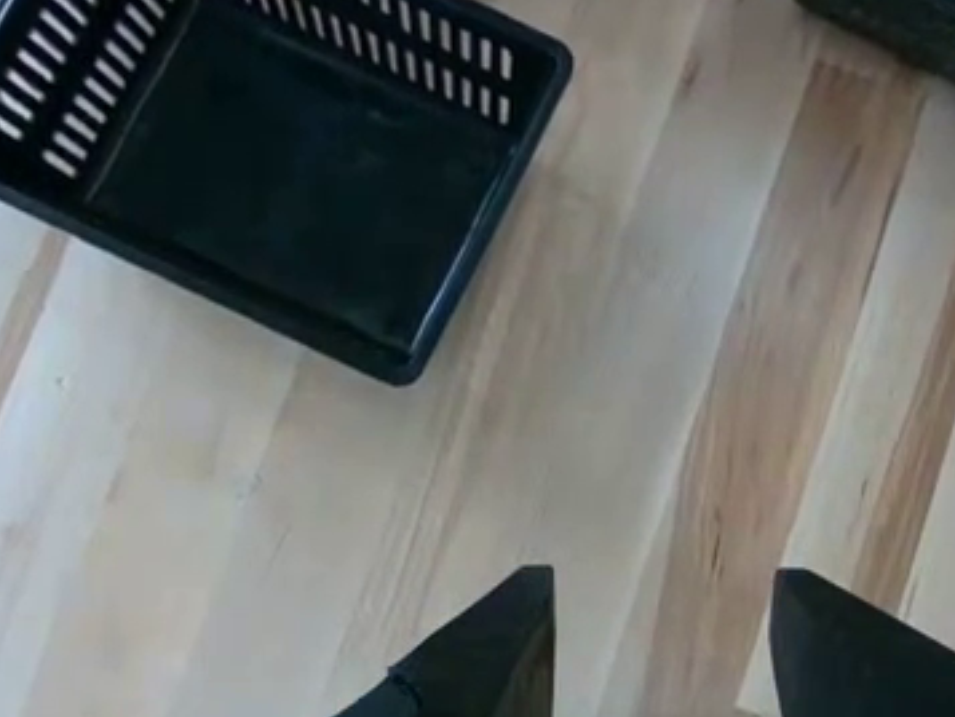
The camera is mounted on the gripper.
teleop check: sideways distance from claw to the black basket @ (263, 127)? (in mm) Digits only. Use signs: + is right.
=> -130
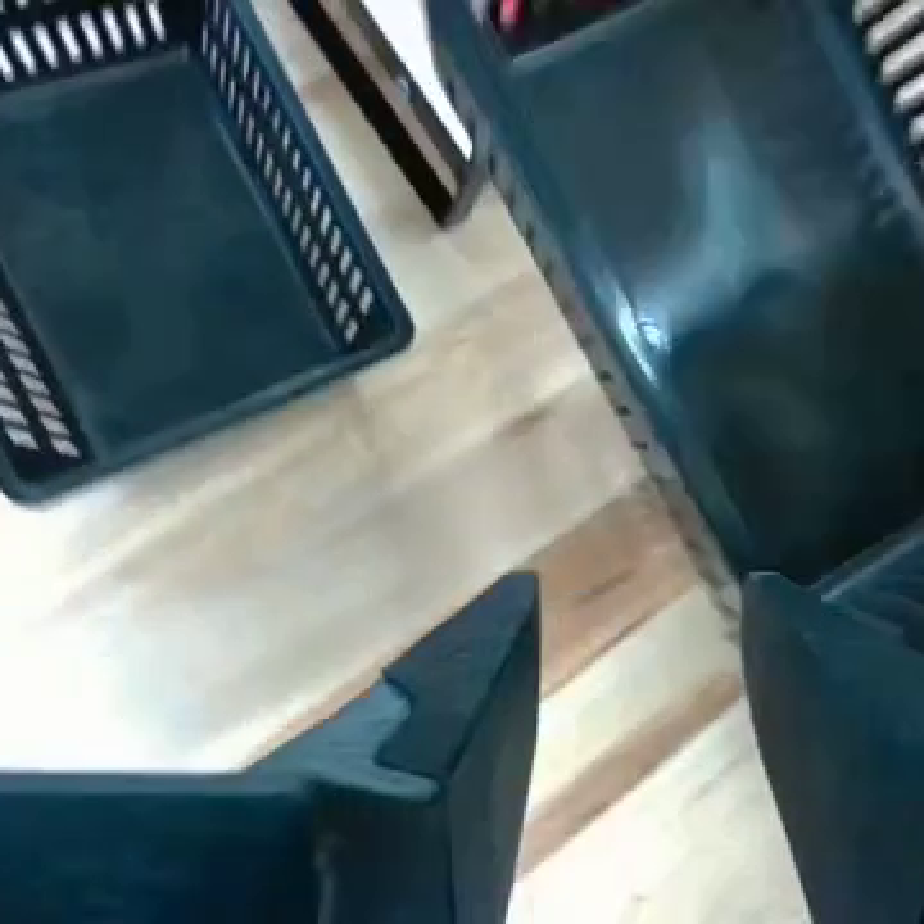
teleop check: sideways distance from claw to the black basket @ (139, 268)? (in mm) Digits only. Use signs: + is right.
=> -158
